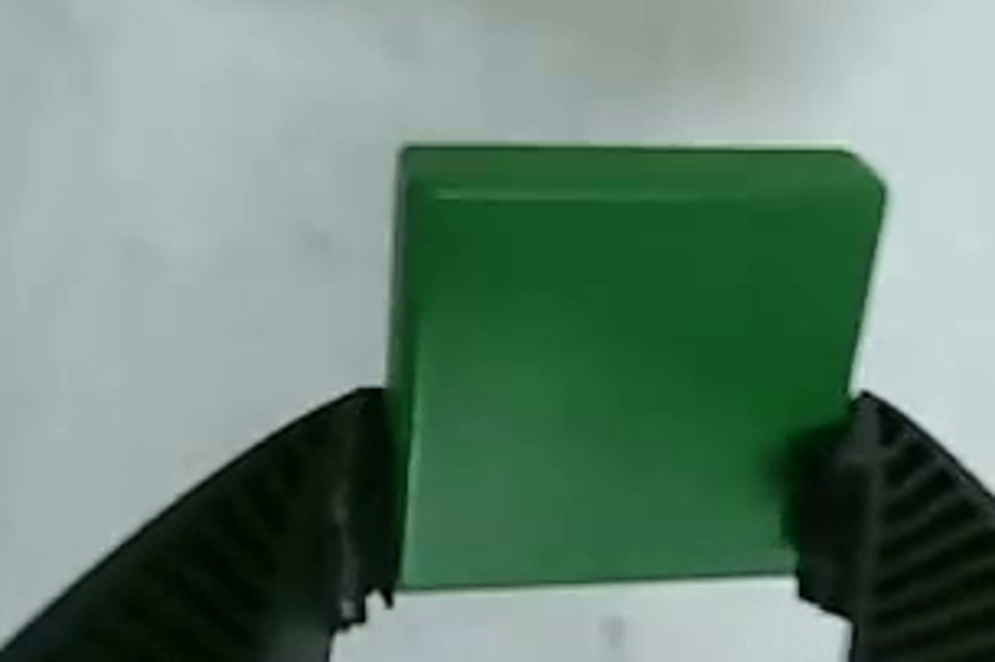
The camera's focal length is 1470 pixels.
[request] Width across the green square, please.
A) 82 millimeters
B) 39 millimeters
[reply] B) 39 millimeters
